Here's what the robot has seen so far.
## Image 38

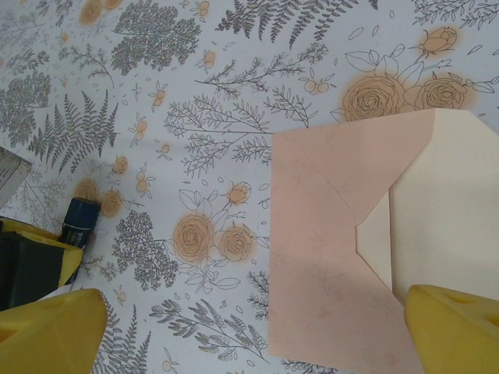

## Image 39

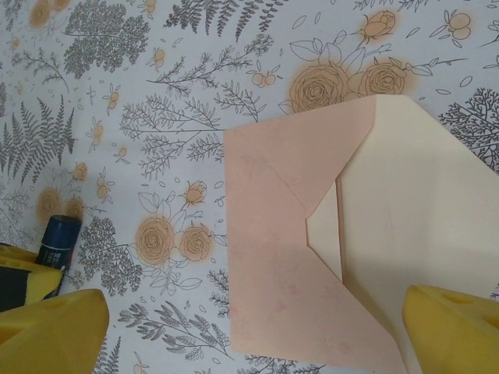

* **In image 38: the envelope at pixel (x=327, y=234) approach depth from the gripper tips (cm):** 10.3
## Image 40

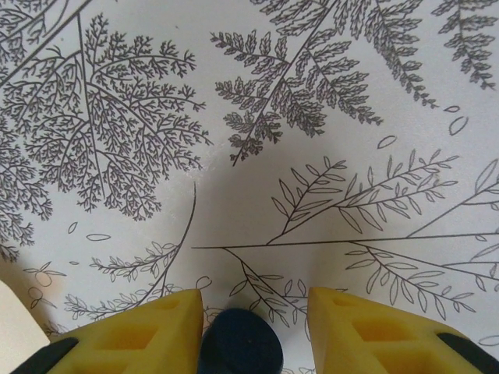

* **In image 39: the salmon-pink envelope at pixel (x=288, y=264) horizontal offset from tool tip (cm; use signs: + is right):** 2.4
